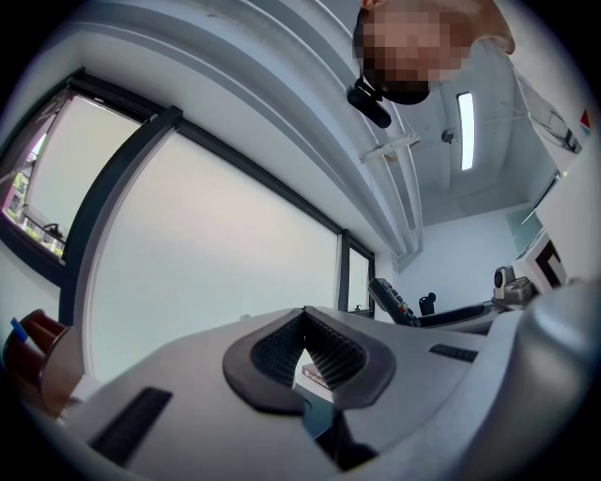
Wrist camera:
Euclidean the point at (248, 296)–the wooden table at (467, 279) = Not in frame
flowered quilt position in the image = Can't see any flowered quilt
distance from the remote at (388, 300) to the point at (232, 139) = 94.6 cm
